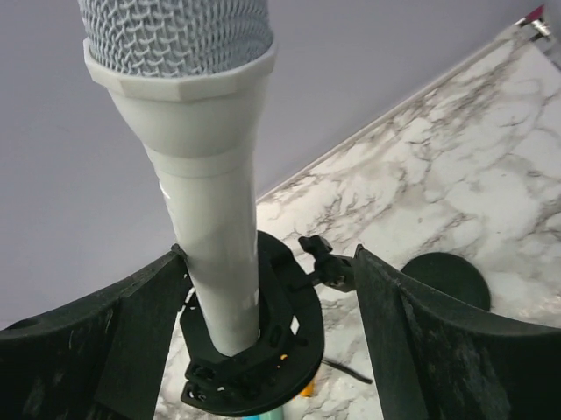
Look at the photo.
* **point column 174, row 346 depth value:** 67.6 cm.
* **lens-to-point column 440, row 211 distance:** 44.7 cm.
* **point column 95, row 91 camera range:** 38.4 cm.
* **point column 440, row 211 to point column 174, row 346 dist:** 54.7 cm.
* **point column 333, row 281 camera depth:** 20.8 cm.
* **additional distance point column 414, row 329 beyond point column 49, row 367:** 2.0 cm.
